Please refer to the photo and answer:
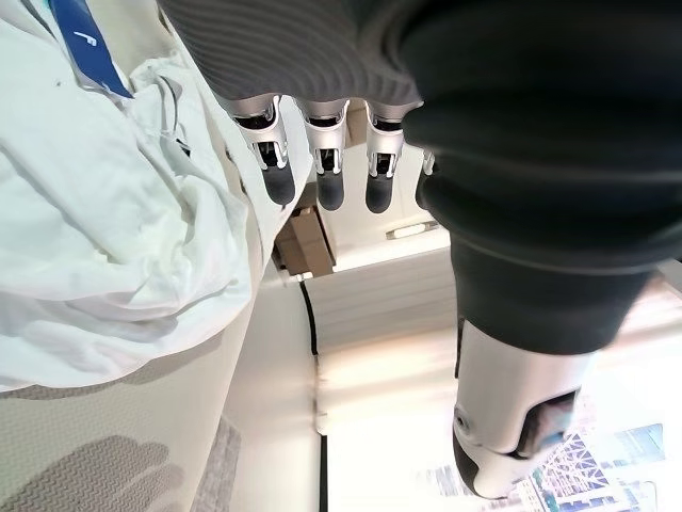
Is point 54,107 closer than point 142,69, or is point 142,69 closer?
point 54,107

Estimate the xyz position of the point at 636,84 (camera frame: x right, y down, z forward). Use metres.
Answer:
(0.038, -0.025, 0.042)

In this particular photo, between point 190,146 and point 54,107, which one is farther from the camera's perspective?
point 190,146

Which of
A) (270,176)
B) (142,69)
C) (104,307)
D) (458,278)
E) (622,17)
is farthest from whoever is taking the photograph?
(142,69)

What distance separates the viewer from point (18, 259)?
0.159m

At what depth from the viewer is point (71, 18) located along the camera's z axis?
23.4 cm

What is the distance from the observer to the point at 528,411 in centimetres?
6.8

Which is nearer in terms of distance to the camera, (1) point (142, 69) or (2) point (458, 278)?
(2) point (458, 278)

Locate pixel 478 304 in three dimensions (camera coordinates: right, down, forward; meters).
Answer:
(0.026, 0.005, 0.065)

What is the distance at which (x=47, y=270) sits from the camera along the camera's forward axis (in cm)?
16.9

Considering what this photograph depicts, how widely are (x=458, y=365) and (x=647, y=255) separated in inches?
1.69

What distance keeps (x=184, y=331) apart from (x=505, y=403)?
0.817ft

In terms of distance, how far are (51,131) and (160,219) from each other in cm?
8.2

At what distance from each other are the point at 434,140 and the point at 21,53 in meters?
0.268

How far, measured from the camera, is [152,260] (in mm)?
221

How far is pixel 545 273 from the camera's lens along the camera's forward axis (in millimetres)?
54

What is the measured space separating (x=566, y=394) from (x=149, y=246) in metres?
0.247

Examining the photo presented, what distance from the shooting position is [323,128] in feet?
0.441

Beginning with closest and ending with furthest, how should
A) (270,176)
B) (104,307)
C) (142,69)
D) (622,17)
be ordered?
1. (622,17)
2. (270,176)
3. (104,307)
4. (142,69)

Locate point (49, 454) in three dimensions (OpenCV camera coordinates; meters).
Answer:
(-0.160, 0.095, 0.176)

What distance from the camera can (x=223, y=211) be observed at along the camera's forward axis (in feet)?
1.050

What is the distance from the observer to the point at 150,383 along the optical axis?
0.813 feet

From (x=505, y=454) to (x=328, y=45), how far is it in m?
0.092
